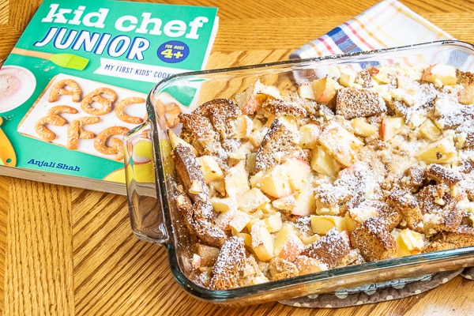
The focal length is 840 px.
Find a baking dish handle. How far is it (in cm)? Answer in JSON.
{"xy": [143, 186], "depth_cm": 57.5}
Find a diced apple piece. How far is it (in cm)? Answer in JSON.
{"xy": [283, 178], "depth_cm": 56.0}
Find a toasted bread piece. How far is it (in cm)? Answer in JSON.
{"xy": [276, 146], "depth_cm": 57.4}
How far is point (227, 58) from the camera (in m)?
0.703
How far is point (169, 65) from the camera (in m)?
0.700
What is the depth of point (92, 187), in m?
0.630
